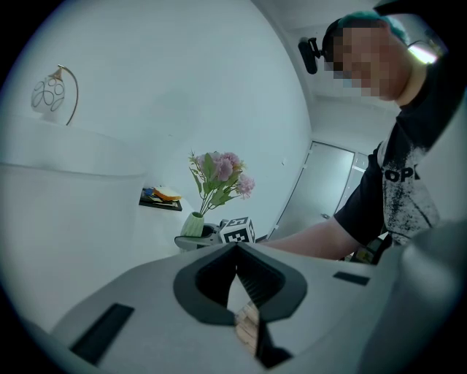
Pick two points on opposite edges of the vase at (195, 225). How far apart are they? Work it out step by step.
True span ≈ 5.3 cm
Opposite edges: (183, 223), (203, 227)
Span in the image = √((203 - 183)² + (227 - 223)²) = 20 px
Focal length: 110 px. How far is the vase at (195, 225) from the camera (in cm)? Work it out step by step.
Distance from the camera = focal length × true span / span in the image = 110 × 5.3 / 20 = 29.1 cm
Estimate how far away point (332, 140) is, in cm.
167.8
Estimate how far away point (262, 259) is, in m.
0.069
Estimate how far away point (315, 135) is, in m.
1.879
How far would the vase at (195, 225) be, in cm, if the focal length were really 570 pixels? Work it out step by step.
Distance from the camera = focal length × true span / span in the image = 570 × 5.3 / 20 = 151.1 cm
